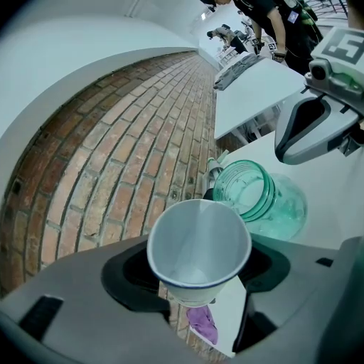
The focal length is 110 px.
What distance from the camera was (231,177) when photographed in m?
0.12

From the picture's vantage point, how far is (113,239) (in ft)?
0.86

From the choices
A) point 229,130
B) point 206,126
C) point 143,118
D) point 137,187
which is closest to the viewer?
point 137,187

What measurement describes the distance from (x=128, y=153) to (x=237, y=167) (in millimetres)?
359

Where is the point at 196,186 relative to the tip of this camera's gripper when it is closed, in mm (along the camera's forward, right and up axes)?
(371, 43, 34)

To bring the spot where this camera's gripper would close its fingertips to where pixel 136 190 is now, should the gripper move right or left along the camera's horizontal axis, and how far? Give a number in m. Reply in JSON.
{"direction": "left", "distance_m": 0.170}

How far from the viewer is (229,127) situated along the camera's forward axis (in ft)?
1.73

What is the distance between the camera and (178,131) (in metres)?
0.52

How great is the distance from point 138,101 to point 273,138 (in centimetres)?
59.7

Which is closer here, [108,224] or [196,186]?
[108,224]

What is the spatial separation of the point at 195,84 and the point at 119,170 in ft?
3.77

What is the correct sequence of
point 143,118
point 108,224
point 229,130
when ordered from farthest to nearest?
point 229,130, point 143,118, point 108,224

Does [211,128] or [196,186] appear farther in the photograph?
[211,128]

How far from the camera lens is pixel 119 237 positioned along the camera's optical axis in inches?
10.73

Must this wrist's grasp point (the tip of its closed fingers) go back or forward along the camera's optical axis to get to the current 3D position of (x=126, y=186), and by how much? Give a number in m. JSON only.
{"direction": "forward", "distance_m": 0.218}

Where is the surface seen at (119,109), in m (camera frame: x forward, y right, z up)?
(0.373, -0.270, 0.297)

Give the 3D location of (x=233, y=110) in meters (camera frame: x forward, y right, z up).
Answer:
(0.544, 0.309, 0.448)

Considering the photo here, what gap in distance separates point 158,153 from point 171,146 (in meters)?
0.07

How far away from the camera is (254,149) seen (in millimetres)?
329

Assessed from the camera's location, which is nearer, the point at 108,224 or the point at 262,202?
the point at 262,202

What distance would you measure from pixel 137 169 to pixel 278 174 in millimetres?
444

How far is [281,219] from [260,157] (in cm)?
26.8

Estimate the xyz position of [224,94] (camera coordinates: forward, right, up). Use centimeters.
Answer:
(71.9, 34.0, 75.0)

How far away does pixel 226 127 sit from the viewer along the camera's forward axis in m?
0.55

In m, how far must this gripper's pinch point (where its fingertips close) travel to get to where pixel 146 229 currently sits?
0.27

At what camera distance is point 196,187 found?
1.569ft

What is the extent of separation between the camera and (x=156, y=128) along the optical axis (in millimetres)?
449
